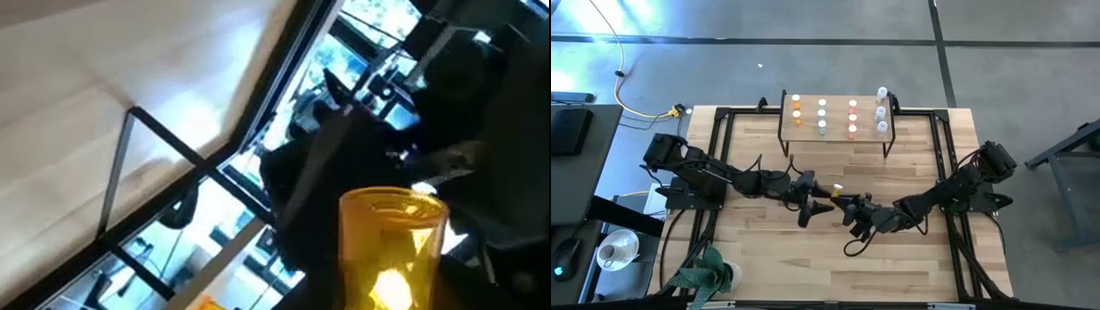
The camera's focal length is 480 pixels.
1. How far off is point (x=548, y=164) from whoever took this picture? Roughly is fine.
5 in
2. Say the depth of point (x=33, y=273). Roughly is fine.
19 in
3. I'd like the distance from the camera to point (x=284, y=81). Roughly is fine.
27 in
4. Point (x=385, y=233): more than 6.3 in from the lens or not?
nope
5. How far does point (x=246, y=28) lie from the point of view of this shot? Roughly is fine.
20 in
